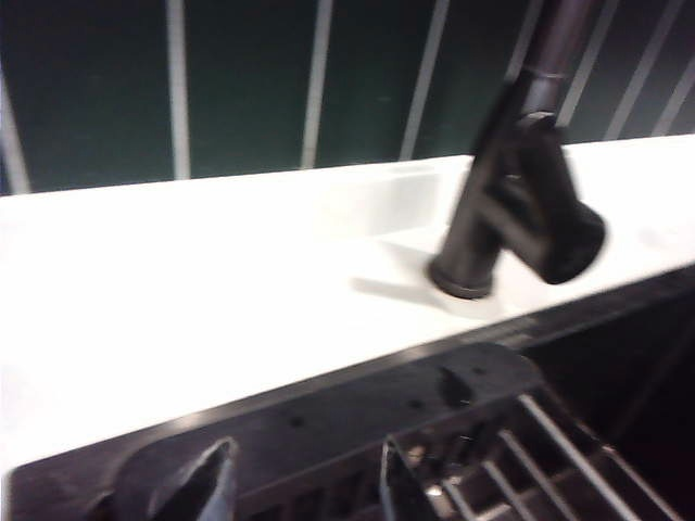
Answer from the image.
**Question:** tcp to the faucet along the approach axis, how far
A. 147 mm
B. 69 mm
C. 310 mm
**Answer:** A

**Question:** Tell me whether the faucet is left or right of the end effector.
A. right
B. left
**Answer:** A

